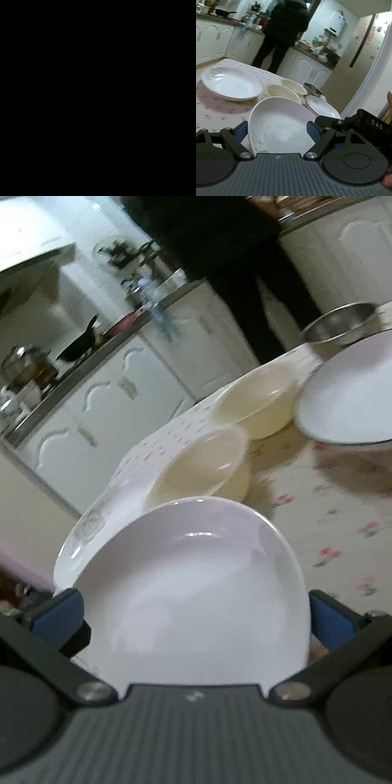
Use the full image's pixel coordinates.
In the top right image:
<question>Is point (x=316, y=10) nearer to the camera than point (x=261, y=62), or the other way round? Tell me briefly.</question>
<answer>Point (x=261, y=62), it seems.</answer>
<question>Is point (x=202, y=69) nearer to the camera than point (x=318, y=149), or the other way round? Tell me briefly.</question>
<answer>Point (x=318, y=149), it seems.</answer>
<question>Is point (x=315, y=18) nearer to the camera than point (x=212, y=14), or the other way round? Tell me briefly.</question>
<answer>Point (x=212, y=14), it seems.</answer>
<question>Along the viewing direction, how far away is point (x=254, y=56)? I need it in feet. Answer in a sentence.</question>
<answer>It's about 5.1 ft away.</answer>
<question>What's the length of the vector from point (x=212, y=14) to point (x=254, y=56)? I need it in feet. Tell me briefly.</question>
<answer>roughly 3.2 ft</answer>
